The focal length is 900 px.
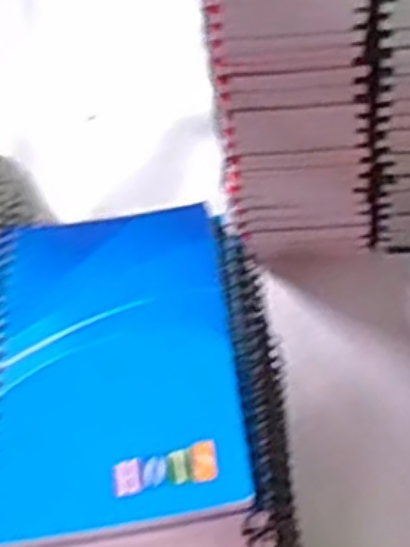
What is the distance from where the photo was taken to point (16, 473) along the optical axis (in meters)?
0.280

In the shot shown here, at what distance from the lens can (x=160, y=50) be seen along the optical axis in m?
0.787

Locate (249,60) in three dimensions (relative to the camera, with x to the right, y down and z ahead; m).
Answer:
(0.025, -0.122, 0.512)

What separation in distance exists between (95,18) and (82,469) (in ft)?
2.146

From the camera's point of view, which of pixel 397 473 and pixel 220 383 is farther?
pixel 397 473

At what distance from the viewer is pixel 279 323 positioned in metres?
0.581

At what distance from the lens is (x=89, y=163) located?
2.345ft

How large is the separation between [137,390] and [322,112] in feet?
0.925

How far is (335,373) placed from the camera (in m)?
0.546

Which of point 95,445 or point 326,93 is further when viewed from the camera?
point 326,93

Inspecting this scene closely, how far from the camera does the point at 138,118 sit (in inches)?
29.04

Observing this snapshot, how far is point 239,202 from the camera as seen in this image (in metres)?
0.587

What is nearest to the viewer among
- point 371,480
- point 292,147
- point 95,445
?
point 95,445

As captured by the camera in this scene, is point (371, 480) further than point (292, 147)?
No

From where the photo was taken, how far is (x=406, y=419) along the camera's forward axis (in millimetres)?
512

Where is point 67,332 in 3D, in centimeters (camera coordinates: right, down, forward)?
(-4.7, 2.0, 31.6)

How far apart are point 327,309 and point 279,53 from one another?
0.171 m

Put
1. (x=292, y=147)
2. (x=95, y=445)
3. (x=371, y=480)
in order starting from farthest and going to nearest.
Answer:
(x=292, y=147) → (x=371, y=480) → (x=95, y=445)

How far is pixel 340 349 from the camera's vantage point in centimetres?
55.9

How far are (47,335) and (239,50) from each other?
253 mm

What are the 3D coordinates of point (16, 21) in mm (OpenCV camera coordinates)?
(-183, -246, 887)

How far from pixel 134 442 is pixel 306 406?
10.36 inches
